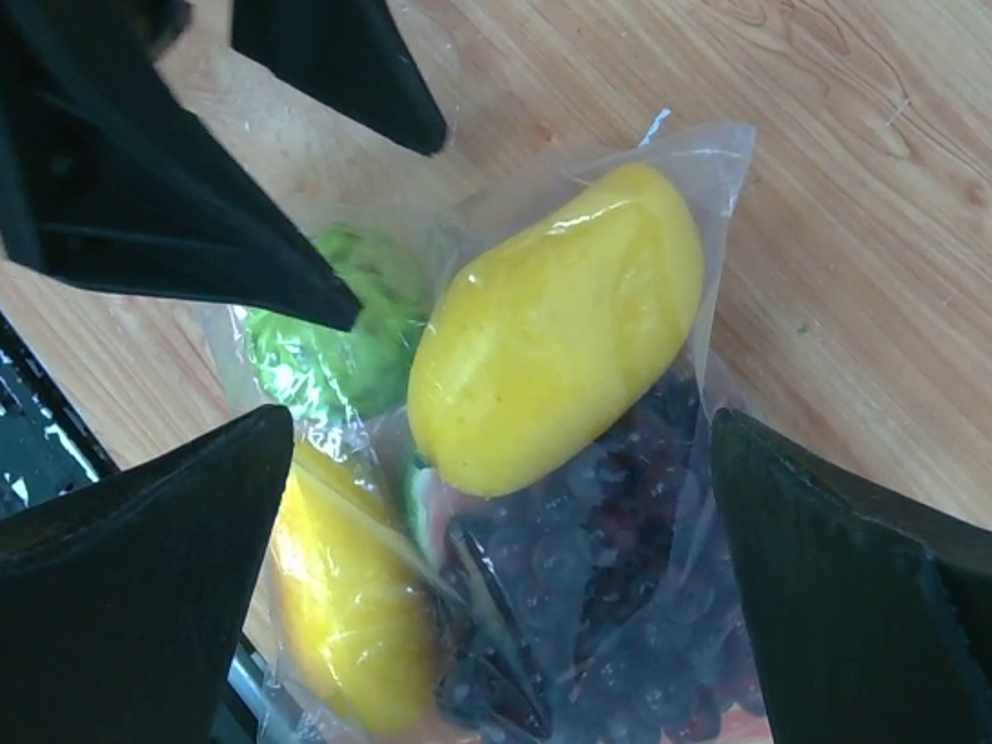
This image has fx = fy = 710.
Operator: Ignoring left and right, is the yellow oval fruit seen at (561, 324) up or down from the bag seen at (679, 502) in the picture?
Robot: Up
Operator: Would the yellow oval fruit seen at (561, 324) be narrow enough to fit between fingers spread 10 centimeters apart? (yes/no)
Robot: Yes
